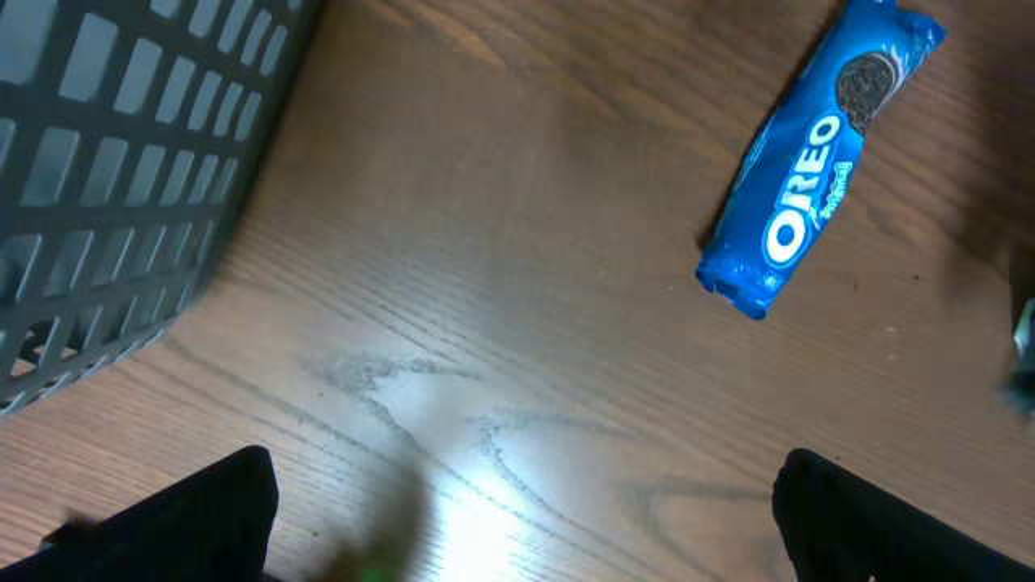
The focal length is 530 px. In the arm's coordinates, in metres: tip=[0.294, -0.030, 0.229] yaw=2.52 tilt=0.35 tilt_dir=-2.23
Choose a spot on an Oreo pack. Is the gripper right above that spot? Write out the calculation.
Oreo pack: pixel (799, 164)
Where the gripper would land: (513, 306)
Offset right in the picture: about 0.160 m
Offset up in the picture: about 0.086 m
Picture right, in the arm's axes = (cos(yaw), sin(yaw)) = (cos(2.52), sin(2.52)) = (-0.813, 0.582)
Picture up, in the arm's axes = (-sin(yaw), cos(yaw)) = (-0.582, -0.813)
Move = offset right * picture right + offset up * picture up = 0.160 * (-0.813, 0.582) + 0.086 * (-0.582, -0.813) = (-0.180, 0.023) m
New position = tip + move = (0.294, -0.030) + (-0.180, 0.023) = (0.114, -0.007) m
Length of the move = sqrt((-0.180)^2 + 0.023^2) = 0.181 m
Lined up (within 0.02 m)? 0.181 >= 0.02, so no
